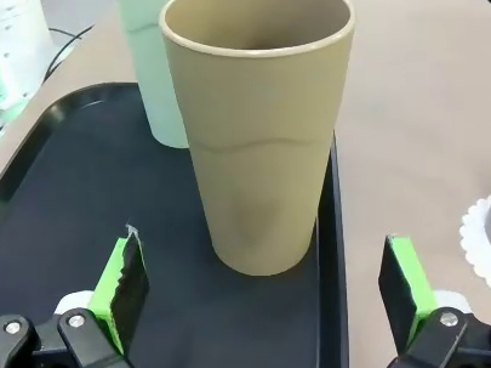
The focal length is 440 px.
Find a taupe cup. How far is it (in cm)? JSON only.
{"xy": [241, 113], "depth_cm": 17.2}
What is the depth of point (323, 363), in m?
0.210
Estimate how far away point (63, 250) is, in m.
0.273
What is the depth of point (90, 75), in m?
0.457
